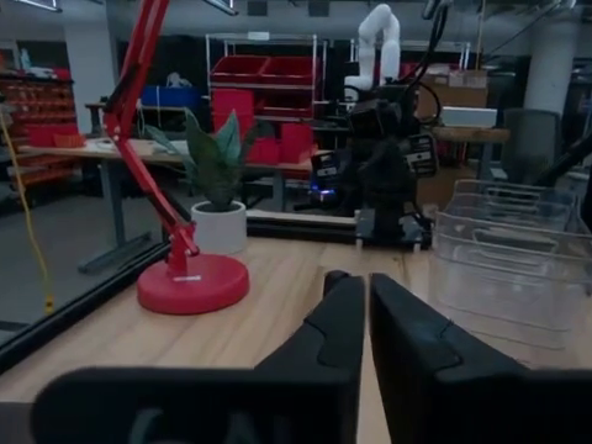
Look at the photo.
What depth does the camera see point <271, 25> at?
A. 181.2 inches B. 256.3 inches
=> A. 181.2 inches
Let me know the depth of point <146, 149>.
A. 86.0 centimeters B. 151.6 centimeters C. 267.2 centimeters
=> C. 267.2 centimeters
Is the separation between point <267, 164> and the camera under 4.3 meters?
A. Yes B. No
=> A. Yes
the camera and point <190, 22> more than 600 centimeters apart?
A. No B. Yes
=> A. No
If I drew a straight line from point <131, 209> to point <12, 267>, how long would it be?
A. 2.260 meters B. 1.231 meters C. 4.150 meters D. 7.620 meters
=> B. 1.231 meters
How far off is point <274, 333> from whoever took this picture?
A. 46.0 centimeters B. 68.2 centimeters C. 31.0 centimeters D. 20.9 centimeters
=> A. 46.0 centimeters
